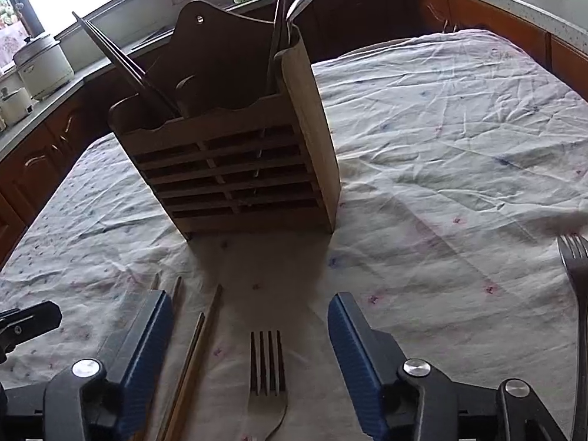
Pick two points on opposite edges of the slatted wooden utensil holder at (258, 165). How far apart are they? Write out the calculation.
Physical span ≈ 13.0 cm
Opposite edges: (203, 76), (264, 230)
Apparent span = sqrt((264 - 203)^2 + (230 - 76)^2) = 166 px
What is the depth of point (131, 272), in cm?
32.2
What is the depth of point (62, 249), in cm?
41.4
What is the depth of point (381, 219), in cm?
26.3
